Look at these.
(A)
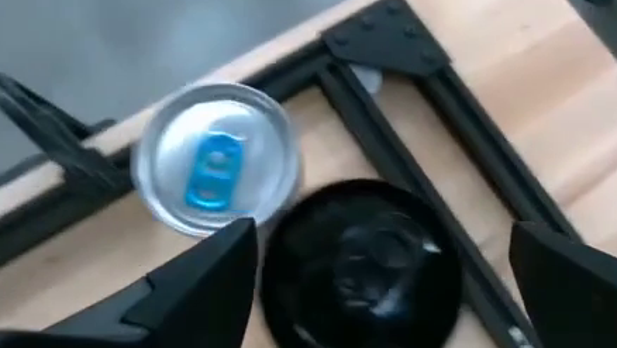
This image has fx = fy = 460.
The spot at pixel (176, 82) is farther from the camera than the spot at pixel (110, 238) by 93 cm.
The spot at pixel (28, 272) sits 28 cm from the camera.
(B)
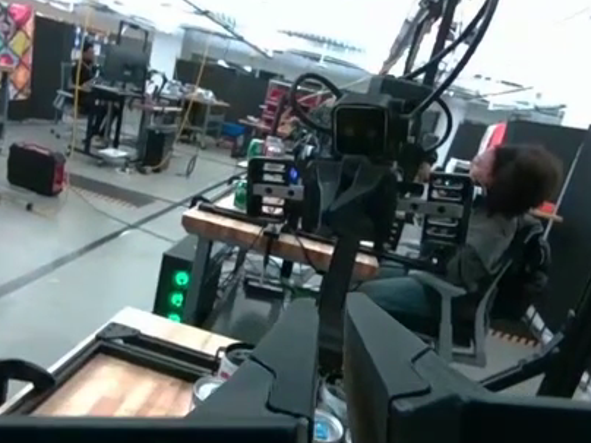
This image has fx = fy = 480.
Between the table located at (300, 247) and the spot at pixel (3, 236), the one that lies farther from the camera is the spot at pixel (3, 236).
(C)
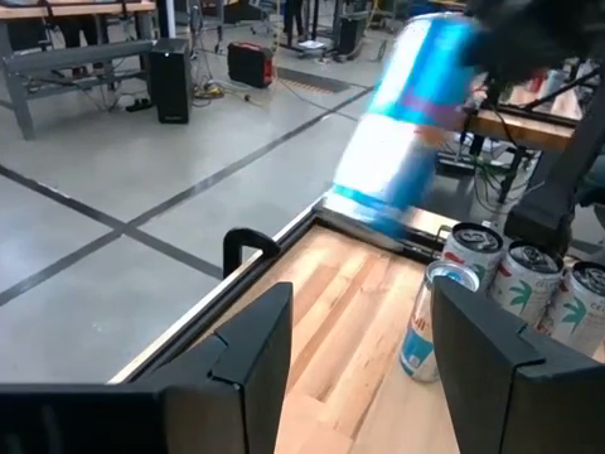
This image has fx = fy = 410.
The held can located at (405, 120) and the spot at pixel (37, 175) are 296 cm apart.
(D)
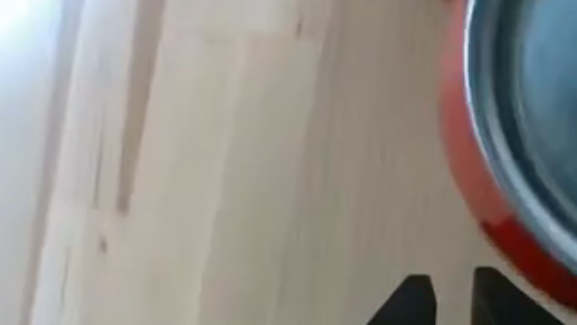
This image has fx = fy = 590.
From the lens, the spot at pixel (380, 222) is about 19 cm away.
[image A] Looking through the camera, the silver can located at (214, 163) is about 15 cm away.
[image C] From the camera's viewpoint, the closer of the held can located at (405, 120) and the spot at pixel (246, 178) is the held can located at (405, 120).
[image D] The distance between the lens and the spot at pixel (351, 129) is 19 cm.
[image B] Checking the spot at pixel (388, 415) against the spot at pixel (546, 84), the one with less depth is the spot at pixel (388, 415).
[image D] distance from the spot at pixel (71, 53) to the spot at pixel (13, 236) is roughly 9 cm
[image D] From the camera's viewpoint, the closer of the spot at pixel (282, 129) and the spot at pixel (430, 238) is the spot at pixel (430, 238).
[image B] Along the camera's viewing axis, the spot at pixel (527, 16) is 437 cm out.
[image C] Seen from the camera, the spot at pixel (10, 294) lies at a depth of 175 cm.
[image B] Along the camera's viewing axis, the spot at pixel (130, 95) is 555 cm out.
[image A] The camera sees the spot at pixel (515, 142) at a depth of 28 cm.
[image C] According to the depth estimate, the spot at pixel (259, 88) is 460 cm from the camera.
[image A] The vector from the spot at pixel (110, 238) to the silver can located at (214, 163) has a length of 16 cm.
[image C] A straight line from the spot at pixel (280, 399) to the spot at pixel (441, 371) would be 4 cm long.
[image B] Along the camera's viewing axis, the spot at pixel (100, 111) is 571 cm out.
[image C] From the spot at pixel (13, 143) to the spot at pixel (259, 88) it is 246 cm.
